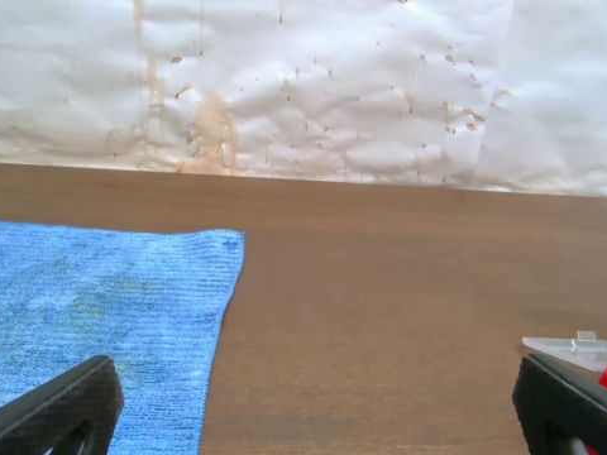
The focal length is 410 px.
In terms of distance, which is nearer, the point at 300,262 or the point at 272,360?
the point at 272,360

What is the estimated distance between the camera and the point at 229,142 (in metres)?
0.600

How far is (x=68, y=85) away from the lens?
1.835 feet

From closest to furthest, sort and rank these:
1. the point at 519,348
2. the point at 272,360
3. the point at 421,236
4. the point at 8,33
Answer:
the point at 272,360
the point at 519,348
the point at 421,236
the point at 8,33

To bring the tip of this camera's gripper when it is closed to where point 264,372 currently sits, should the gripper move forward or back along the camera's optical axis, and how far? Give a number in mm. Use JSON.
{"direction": "forward", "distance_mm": 209}

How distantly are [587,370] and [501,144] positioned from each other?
0.374 metres

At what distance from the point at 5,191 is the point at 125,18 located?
0.888 ft

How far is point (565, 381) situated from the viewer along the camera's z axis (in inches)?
3.00

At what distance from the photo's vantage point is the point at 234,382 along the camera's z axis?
29.5 cm

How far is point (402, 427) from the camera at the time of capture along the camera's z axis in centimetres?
27.2

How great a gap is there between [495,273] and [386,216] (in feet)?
0.499

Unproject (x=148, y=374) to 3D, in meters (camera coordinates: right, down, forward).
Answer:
(-0.110, 0.105, 0.292)

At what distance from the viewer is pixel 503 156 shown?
609 millimetres

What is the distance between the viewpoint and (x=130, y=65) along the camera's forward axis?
54.8 cm

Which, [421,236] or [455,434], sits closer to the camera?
[455,434]

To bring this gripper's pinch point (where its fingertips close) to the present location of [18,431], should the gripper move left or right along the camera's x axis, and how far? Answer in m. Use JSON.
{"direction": "left", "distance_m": 0.050}

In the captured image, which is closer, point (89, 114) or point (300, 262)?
point (300, 262)

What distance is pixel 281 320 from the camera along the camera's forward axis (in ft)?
1.163

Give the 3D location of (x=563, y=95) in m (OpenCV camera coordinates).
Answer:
(0.369, -0.188, 0.574)

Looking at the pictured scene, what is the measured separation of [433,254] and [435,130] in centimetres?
22.0

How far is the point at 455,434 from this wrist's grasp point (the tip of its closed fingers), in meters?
0.226

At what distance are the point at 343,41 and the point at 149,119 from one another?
0.289m

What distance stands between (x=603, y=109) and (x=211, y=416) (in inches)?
25.84

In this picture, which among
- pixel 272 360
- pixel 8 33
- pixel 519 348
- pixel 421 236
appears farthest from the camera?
pixel 8 33

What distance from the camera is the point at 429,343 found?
0.343 m

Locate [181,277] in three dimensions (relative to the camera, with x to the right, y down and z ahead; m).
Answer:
(-0.116, 0.048, 0.392)

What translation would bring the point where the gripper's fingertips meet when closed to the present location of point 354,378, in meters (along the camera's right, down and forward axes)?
(0.037, 0.077, 0.210)
